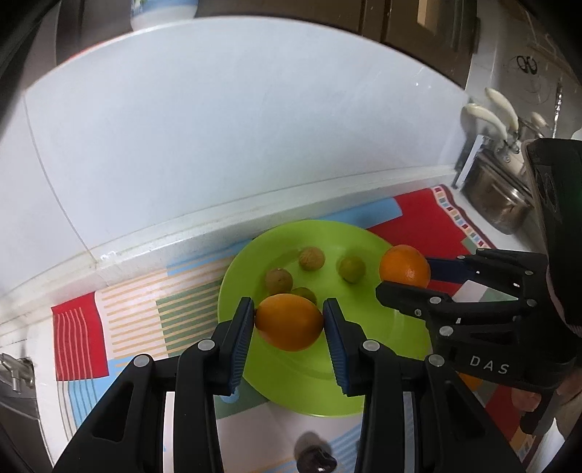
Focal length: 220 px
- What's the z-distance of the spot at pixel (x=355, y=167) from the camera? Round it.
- 0.28 metres
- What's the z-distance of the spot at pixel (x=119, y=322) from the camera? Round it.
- 0.18 metres
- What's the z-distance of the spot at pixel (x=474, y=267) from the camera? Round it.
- 0.12 metres
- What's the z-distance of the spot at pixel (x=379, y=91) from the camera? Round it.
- 0.20 metres
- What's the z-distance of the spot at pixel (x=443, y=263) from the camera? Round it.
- 0.14 metres
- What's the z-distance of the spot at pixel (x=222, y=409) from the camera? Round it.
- 0.14 metres
